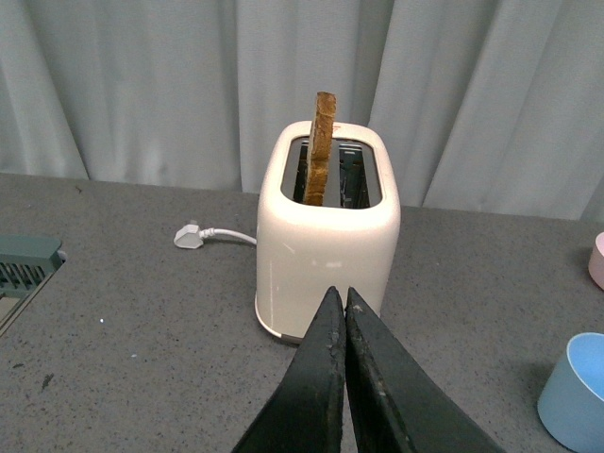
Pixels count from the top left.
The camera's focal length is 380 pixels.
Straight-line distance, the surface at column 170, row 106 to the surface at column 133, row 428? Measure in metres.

approx 0.439 metres

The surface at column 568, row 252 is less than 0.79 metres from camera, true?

yep

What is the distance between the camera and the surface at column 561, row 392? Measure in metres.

Roughly 0.314 metres.

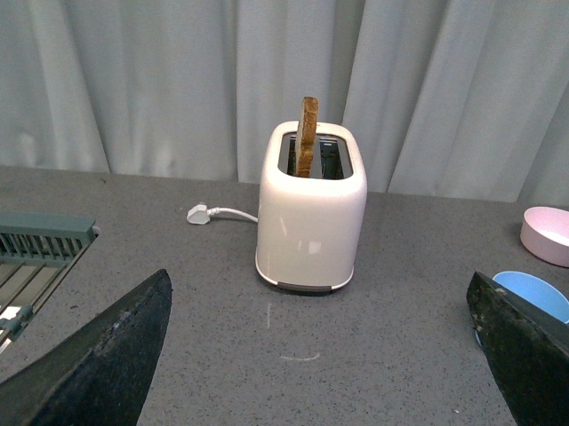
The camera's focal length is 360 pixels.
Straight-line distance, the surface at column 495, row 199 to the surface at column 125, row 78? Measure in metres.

approx 0.750 metres

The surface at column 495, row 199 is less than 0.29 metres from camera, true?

nope

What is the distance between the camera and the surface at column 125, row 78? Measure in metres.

Roughly 0.637 metres.

